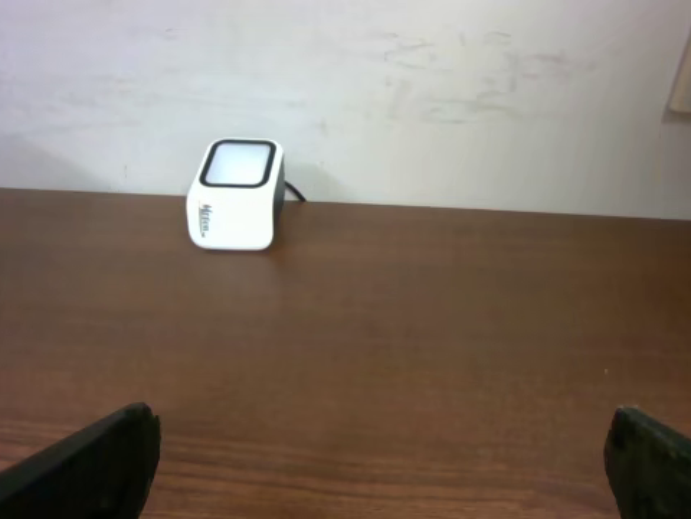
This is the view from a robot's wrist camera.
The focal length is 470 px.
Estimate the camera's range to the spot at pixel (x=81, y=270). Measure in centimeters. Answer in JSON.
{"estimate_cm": 48.2}
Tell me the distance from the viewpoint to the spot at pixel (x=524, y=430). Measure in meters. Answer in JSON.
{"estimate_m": 0.301}
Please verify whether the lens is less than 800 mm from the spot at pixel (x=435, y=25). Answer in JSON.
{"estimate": true}
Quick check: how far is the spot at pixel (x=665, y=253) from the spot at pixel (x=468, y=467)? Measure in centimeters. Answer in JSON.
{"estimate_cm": 39.8}
